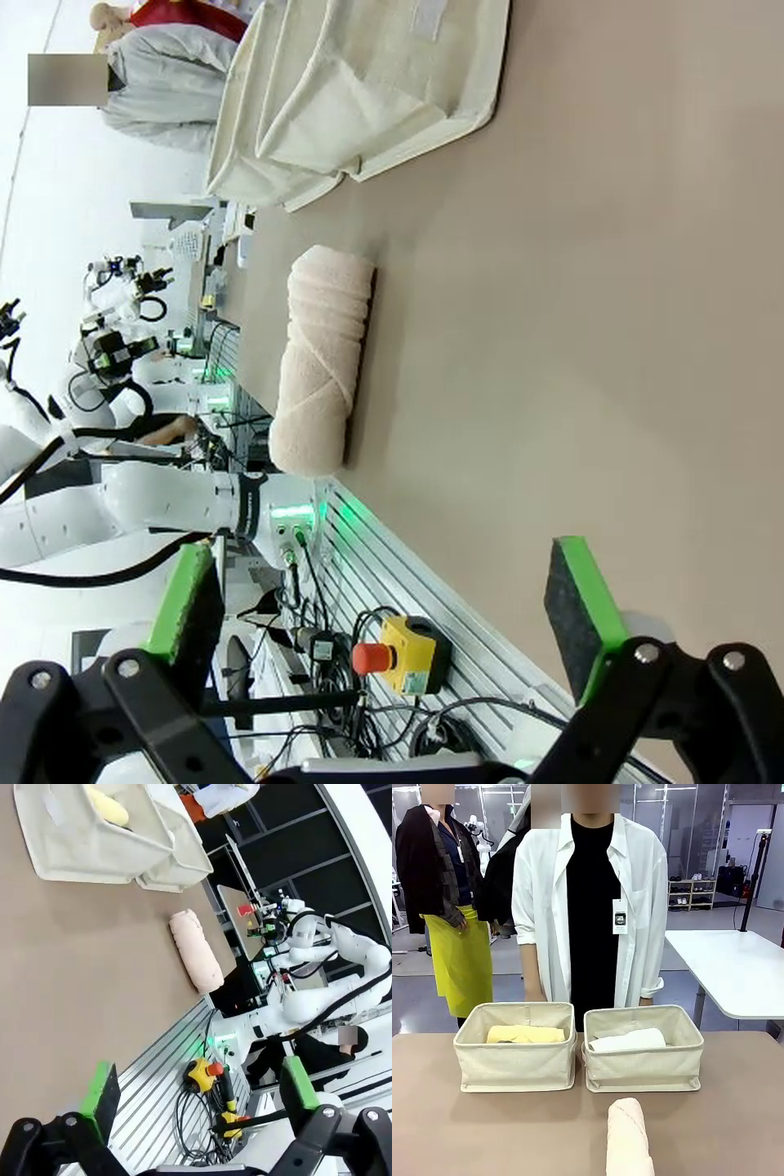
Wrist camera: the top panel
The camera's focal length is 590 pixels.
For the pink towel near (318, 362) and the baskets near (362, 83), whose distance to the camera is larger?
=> The pink towel.
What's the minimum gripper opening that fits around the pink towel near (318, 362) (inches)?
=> Around 2.8 in.
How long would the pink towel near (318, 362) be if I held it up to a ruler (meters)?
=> Around 0.211 m.
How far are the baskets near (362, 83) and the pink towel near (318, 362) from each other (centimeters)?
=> Around 25.9 cm.
